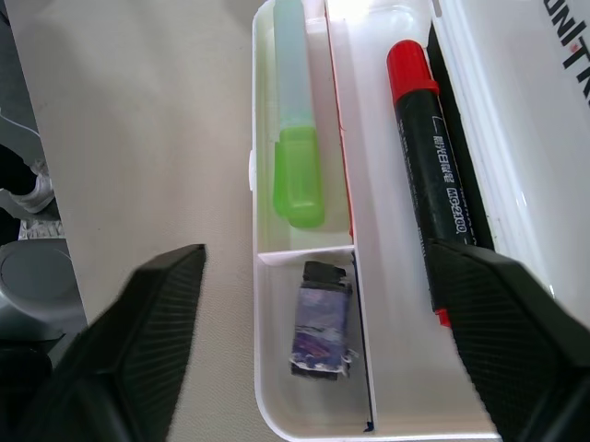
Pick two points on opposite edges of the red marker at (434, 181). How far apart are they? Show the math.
True size ≈ 1.9 cm
Opposite edges: (410, 186), (459, 176)
Size in the image = √((459 - 410)² + (186 - 176)²) = 50 px
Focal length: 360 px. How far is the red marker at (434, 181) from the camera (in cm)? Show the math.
Distance from the camera = focal length · true size / size in the image = 360 · 1.9 / 50 = 13.7 cm
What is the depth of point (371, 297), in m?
0.146
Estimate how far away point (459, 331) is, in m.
0.086
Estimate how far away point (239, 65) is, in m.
0.202
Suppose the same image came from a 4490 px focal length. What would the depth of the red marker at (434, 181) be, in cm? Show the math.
Distance from the camera = focal length · true size / size in the image = 4490 · 1.9 / 50 = 170.6 cm
